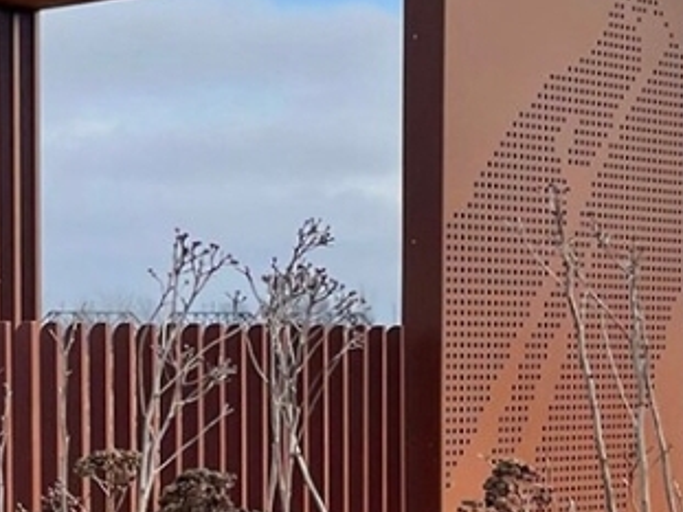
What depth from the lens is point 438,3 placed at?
20.0 ft

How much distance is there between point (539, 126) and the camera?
6.44 m

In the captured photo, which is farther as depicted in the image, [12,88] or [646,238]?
[12,88]

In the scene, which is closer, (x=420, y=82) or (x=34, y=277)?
(x=420, y=82)

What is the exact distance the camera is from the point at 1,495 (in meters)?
5.15

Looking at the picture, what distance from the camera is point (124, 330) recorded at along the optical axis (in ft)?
19.8

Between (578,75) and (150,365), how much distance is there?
1.74 metres

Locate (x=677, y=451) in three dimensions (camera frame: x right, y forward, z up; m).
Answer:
(1.16, 7.01, -0.68)

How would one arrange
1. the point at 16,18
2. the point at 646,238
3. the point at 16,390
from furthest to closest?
the point at 16,18 > the point at 646,238 > the point at 16,390

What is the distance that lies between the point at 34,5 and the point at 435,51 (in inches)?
137

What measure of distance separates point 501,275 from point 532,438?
0.54m

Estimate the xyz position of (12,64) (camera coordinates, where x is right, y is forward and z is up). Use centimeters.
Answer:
(-152, 913, 89)

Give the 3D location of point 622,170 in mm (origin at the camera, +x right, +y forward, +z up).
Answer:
(932, 6806, 283)

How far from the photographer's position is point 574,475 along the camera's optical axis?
21.5 feet

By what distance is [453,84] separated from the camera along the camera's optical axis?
6.12 metres

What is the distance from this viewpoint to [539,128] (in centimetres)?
644

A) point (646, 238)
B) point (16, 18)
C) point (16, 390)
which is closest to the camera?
point (16, 390)

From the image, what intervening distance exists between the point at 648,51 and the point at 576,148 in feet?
1.90

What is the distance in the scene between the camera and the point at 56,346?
581 centimetres

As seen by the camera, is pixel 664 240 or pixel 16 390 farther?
pixel 664 240

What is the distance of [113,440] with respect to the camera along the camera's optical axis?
593 cm

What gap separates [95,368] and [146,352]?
0.21m

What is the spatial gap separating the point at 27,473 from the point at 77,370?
0.34 meters
